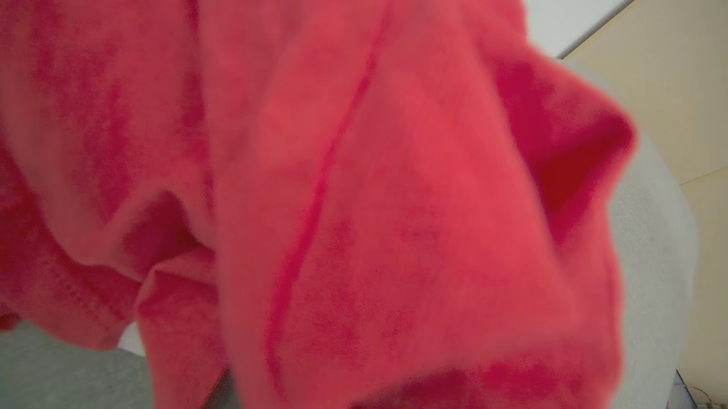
Looking at this photo, what's the depth of point (654, 78)?
(1) 55 centimetres
(2) 12 centimetres
(3) 25 centimetres
(4) 119 centimetres
Answer: (1) 55 centimetres
Please report the distance between the lens and point (654, 80).
(1) 55 centimetres
(2) 90 centimetres
Answer: (1) 55 centimetres
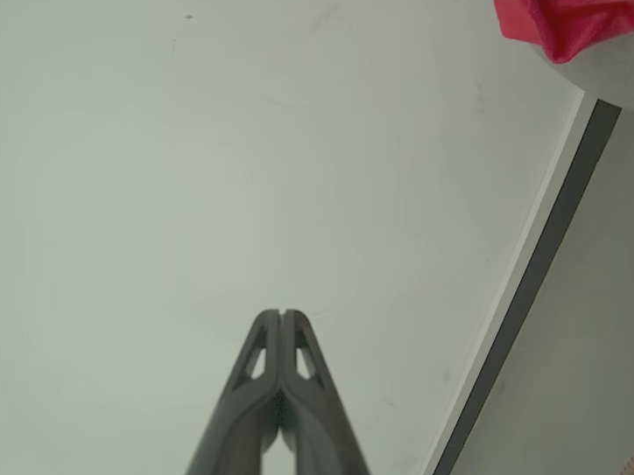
Looking at this photo, what's the depth of point (34, 8)?
(1) 12 centimetres
(2) 31 centimetres
(3) 51 centimetres
(4) 19 centimetres
Answer: (3) 51 centimetres
Please report the distance between the lens and point (618, 308).
(1) 60 centimetres
(2) 182 centimetres
(3) 87 centimetres
(4) 125 centimetres
Answer: (1) 60 centimetres
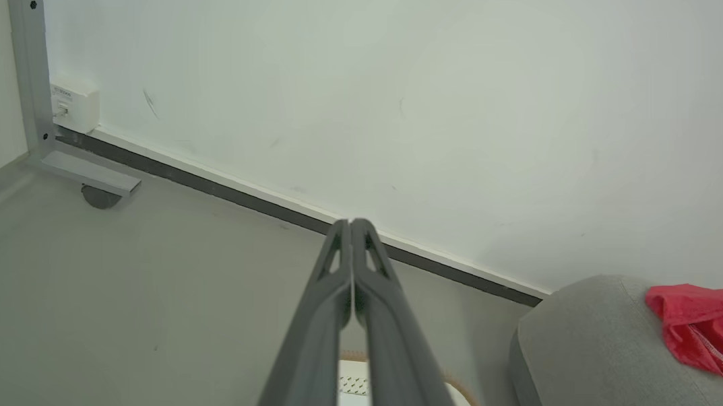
Looking at this photo, what's the depth of point (585, 105)?
(1) 64 centimetres
(2) 31 centimetres
Answer: (1) 64 centimetres
Please report the distance between the lens and point (92, 375).
(1) 41 centimetres
(2) 92 centimetres
(3) 28 centimetres
(4) 62 centimetres
Answer: (1) 41 centimetres
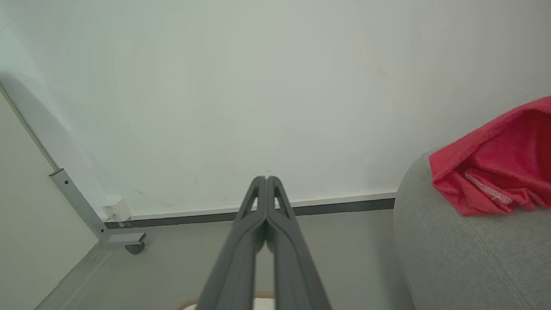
Looking at this photo, what's the depth of point (163, 219)?
(1) 30 centimetres
(2) 94 centimetres
(3) 166 centimetres
(4) 53 centimetres
Answer: (2) 94 centimetres
Please report the distance between the lens and point (363, 48).
(1) 15 centimetres
(2) 29 centimetres
(3) 8 centimetres
(4) 56 centimetres
Answer: (4) 56 centimetres
